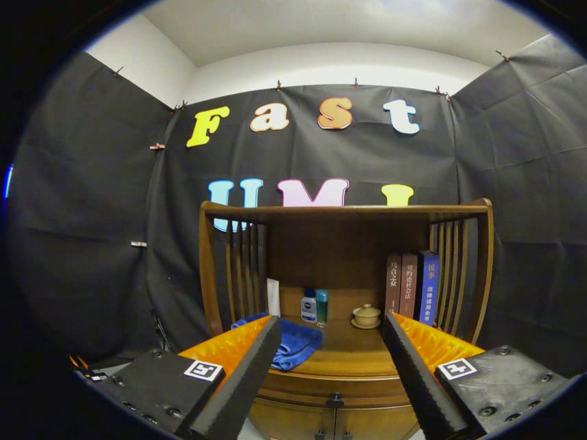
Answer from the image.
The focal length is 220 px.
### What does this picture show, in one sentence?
It shows a gripper's view of a wooden cabinet with household items on its shelf, in front of a dark backdrop decorated with colorful letters.

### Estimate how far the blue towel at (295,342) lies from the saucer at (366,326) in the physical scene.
About 0.261 m, straight-line.

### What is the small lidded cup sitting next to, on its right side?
A row of upright books

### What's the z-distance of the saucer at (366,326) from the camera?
The depth is 0.589 m.

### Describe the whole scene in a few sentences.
A two-fingered gripper with orange pads reaches toward a wooden cabinet with an open shelf holding a blue cloth, bottles, a lidded cup and some books. Behind it, dark fabric covers the walls, with large colorful letters attached to it. Above the fabric, a white wall and ceiling are visible.

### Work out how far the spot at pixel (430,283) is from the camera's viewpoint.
It's about 0.476 m away.

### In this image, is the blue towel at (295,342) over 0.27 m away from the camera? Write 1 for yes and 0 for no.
1

